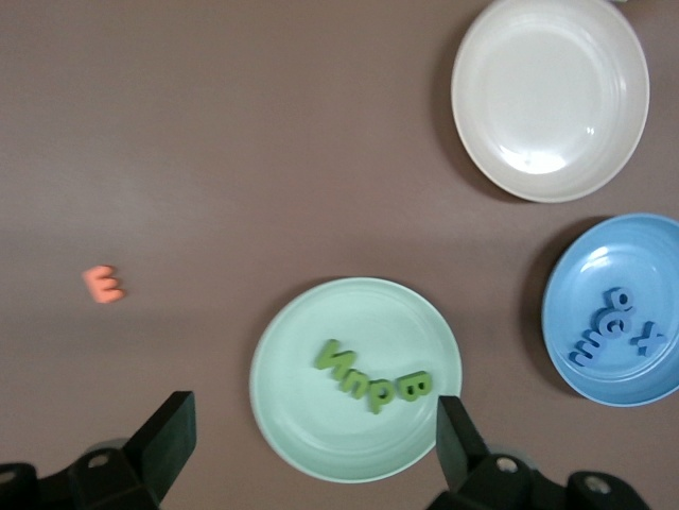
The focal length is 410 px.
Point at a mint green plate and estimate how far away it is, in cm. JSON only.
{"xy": [284, 362], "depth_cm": 39.2}
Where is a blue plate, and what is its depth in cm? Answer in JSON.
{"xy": [562, 320], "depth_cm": 42.1}
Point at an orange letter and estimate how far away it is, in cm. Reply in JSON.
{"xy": [102, 285], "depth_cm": 36.8}
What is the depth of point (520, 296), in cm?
42.4
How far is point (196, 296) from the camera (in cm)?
38.7
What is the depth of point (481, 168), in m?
0.386
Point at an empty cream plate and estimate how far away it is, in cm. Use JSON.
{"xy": [551, 96], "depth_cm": 40.5}
